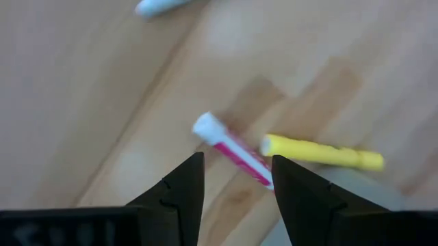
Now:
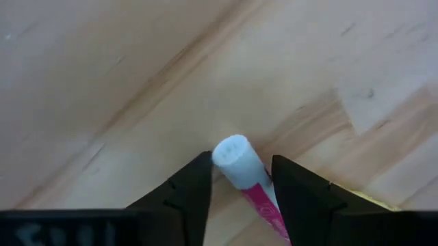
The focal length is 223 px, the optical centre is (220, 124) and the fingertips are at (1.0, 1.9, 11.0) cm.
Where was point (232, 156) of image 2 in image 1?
[206, 127]
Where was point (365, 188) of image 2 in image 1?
[316, 138]
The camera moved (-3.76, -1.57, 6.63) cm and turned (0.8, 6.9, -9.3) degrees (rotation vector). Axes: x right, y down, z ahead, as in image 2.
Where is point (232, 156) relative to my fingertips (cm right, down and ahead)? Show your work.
In image 1: (206, 127)
Lens distortion: small
Without the rotation = (206, 127) rotated by (-0.8, -6.9, 9.3) degrees = (178, 126)
Shift in x = 178 - 232 = -54 px
Pixels from centre = 178 - 220 = -42 px
Depth = (focal length * move right - pixels from centre * move ahead) / shift = (223 * (-3.76) - (-42) * 6.63) / (-54) = (-838.48 - (-278.46)) / (-54) = -560.02 / (-54) = 10.4 cm
Right of the camera = (x - centre x) * depth / focal length = (232 - 220) * 10.4 / 223 = 0.6 cm
Down from the camera = (y - centre y) * depth / focal length = (156 - 124) * 10.4 / 223 = 1.5 cm
Offset = (right, down, depth) - fingertips = (0.6, 1.5, 10.4) - (1.0, 1.9, 11.0) = (-0.4, -0.4, -0.6) cm
Between the fingers? yes
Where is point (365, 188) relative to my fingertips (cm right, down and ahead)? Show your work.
In image 1: (316, 138)
Lens distortion: small
Without the rotation = (316, 138) rotated by (-0.8, -6.9, 9.3) degrees = (282, 153)
Shift in x = 282 - 365 = -83 px
Pixels from centre = 282 - 220 = 62 px
Depth = (focal length * move right - pixels from centre * move ahead) / shift = (223 * (-3.76) - 62 * 6.63) / (-83) = (-838.48 - 411.06) / (-83) = -1249.54 / (-83) = 15.1 cm
Right of the camera ≈ 10.0 cm
Down from the camera ≈ 4.4 cm
Offset = (right, down, depth) - fingertips = (10.0, 4.4, 15.1) - (1.0, 1.9, 11.0) = (9.0, 2.5, 4.1) cm
Between the fingers? no
